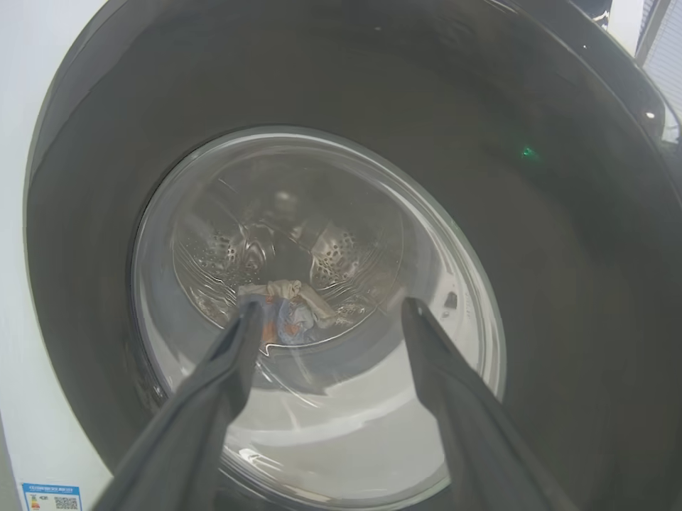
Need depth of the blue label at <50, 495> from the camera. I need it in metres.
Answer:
around 0.406 m
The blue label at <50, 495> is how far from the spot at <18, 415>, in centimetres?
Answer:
around 13.3 cm
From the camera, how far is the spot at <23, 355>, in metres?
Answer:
around 0.329 m
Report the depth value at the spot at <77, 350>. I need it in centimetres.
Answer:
around 28.7 cm
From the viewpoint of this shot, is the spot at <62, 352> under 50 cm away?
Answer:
yes
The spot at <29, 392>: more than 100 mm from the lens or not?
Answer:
yes
